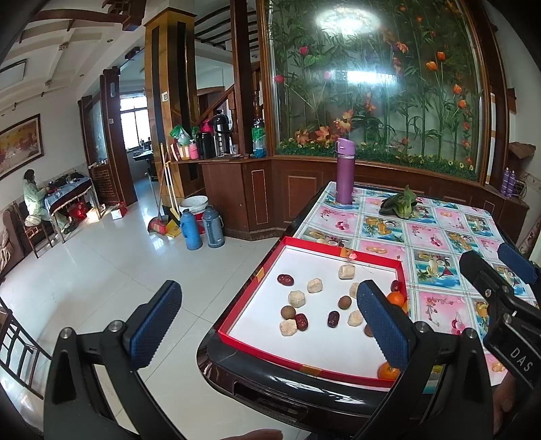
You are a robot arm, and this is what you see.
Depth estimate for the spot at pixel (297, 389), please.
Answer:
0.20m
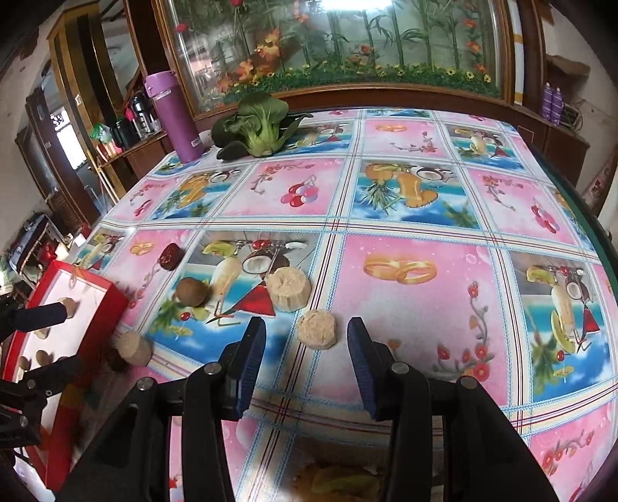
Depth estimate for the spot at pixel (313, 192), please.
Answer:
0.24m
